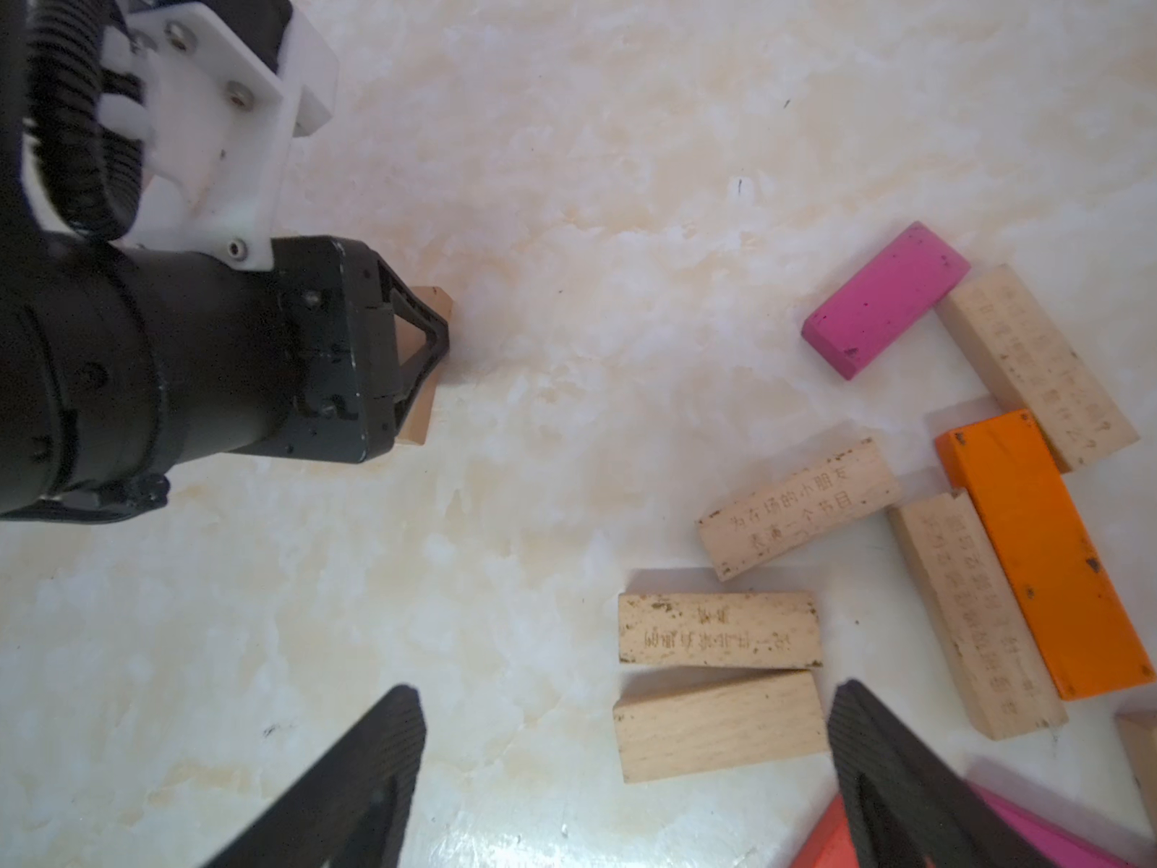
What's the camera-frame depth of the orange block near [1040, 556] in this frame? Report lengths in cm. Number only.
16.8

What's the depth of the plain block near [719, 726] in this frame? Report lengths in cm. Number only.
17.8

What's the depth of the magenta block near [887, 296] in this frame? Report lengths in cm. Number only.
19.8

